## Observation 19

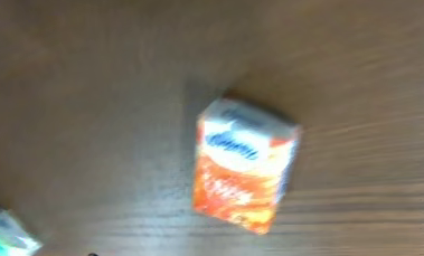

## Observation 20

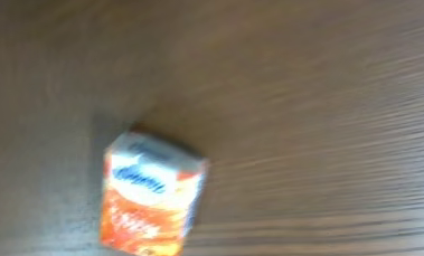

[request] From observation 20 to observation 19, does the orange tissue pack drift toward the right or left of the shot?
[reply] right
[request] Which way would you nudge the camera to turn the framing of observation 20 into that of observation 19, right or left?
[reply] left
